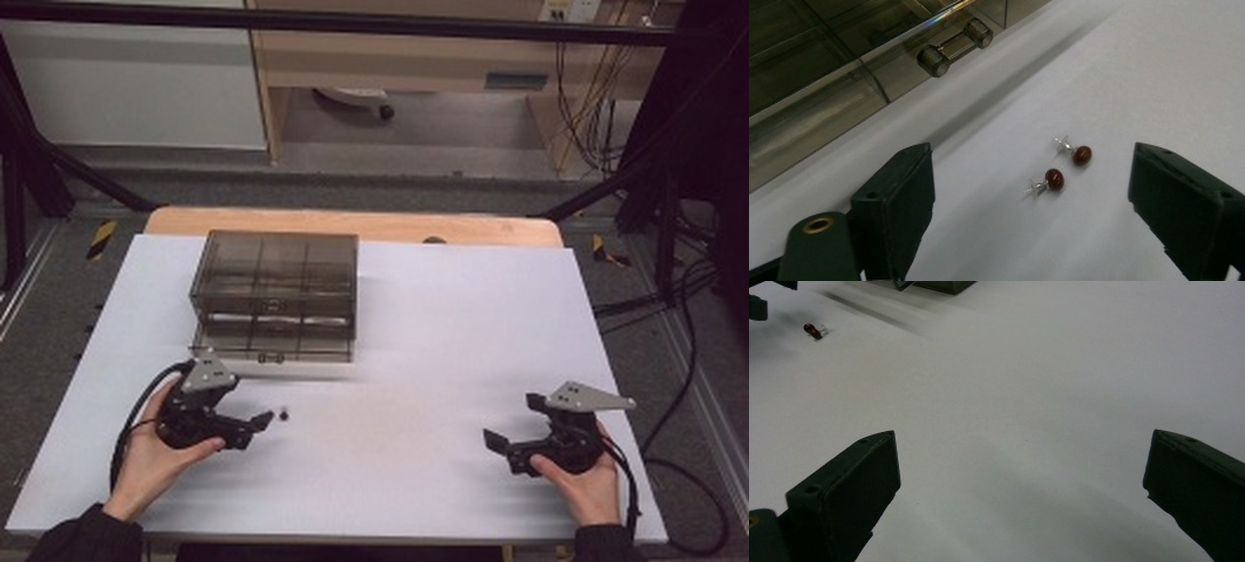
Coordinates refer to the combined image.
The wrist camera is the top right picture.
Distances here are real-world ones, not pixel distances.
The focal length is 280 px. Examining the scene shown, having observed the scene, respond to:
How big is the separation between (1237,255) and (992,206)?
3.70 inches

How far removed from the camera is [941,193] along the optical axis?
5.45 inches

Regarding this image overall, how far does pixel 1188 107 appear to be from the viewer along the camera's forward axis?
0.536 feet

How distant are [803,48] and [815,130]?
70mm

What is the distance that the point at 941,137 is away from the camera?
0.155m

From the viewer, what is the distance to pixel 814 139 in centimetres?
10.8

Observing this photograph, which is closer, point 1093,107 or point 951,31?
point 951,31

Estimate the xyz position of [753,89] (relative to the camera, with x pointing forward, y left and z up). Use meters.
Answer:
(0.141, 0.123, 0.026)

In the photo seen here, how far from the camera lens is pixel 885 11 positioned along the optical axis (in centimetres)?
16.4

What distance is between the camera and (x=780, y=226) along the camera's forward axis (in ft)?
0.431

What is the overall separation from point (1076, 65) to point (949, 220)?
0.411 feet

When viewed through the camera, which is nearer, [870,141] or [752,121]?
[752,121]

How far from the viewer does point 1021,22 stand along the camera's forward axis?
202mm

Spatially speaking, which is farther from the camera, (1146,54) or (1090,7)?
(1090,7)

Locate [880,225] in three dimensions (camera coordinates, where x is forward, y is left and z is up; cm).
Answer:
(6.6, 2.8, -2.0)

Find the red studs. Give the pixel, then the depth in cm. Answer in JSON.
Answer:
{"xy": [1054, 179], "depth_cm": 13.8}

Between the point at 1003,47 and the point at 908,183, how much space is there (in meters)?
0.139

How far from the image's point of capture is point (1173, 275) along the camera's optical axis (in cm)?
11.8
